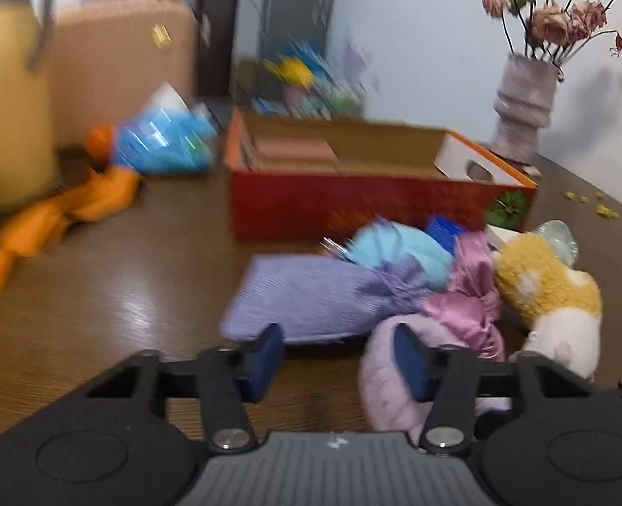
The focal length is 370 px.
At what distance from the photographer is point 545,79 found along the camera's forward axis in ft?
1.93

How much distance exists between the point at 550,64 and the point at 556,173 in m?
0.26

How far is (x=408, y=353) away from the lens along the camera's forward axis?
11.3cm

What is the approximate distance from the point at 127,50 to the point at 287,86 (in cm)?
254.3

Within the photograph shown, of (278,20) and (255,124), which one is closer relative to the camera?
(255,124)

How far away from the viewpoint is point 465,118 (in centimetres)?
121.1

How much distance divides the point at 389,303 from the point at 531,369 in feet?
0.48

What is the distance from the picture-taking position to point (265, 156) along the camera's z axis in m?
0.45

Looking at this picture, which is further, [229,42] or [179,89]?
[229,42]

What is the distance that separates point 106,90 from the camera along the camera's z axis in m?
0.46

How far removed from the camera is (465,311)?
20.3 cm

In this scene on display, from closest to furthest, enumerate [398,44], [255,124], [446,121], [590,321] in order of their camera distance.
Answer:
[590,321] < [255,124] < [446,121] < [398,44]

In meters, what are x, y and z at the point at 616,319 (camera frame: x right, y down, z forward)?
(0.308, 0.072, 0.271)

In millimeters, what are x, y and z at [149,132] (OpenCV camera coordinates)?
(-212, -153, 424)

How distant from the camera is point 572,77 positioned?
2.278ft

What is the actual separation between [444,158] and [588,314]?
395mm

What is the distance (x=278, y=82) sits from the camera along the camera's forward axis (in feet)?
9.46

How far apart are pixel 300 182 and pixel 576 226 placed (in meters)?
0.44

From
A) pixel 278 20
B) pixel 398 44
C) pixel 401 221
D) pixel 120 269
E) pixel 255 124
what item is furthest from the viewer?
pixel 278 20

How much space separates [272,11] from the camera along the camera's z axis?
2.57 m

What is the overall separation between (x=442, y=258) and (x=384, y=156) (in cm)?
30.4

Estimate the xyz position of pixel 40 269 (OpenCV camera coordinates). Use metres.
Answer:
(-0.245, 0.017, 0.264)

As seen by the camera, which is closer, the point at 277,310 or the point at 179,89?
the point at 277,310
